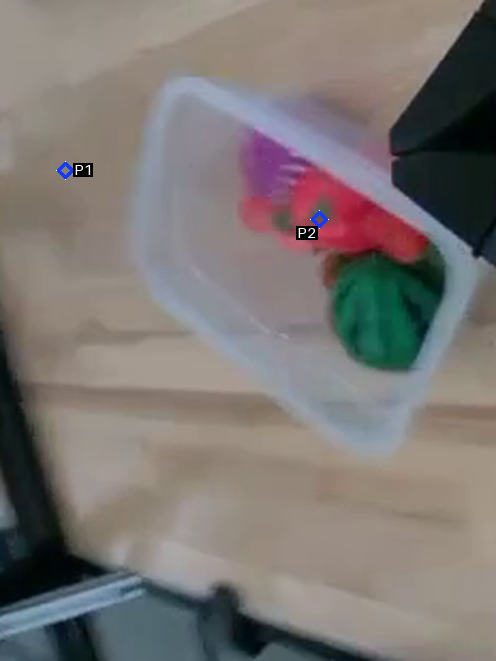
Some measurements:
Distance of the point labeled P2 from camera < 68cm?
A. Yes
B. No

A

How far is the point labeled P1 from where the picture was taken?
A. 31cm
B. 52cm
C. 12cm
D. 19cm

B

